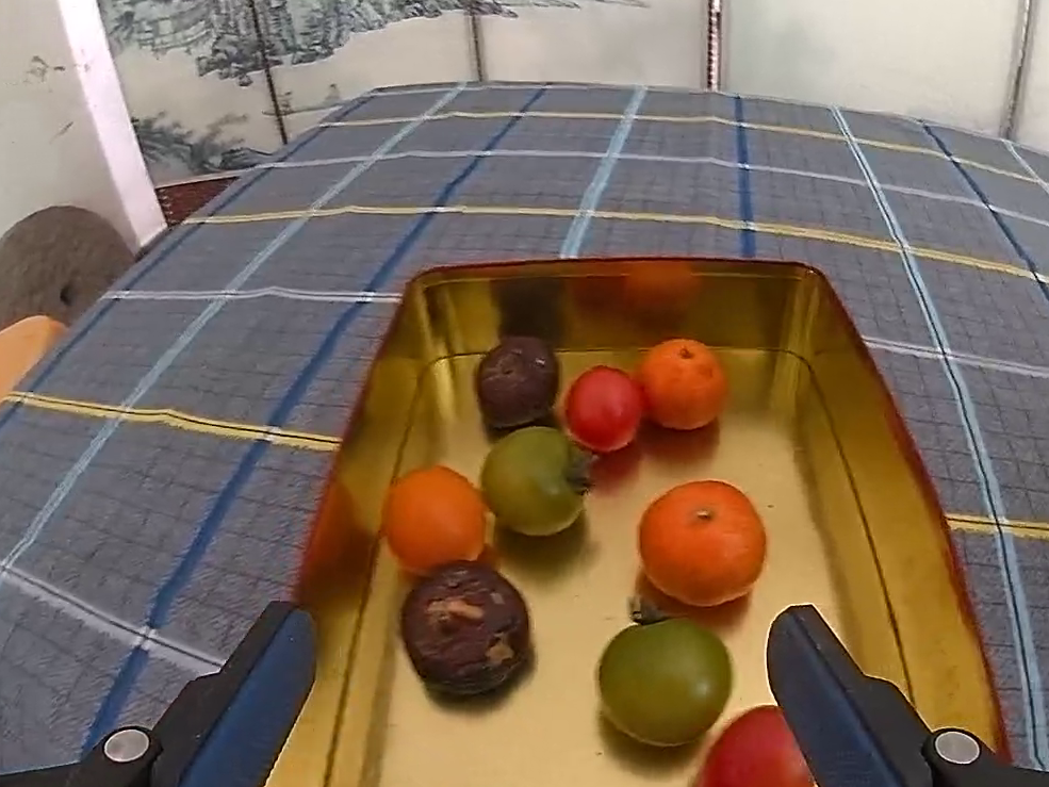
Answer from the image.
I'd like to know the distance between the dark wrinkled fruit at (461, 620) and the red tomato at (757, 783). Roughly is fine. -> 91 millimetres.
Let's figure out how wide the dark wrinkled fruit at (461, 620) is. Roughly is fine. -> 37 millimetres.
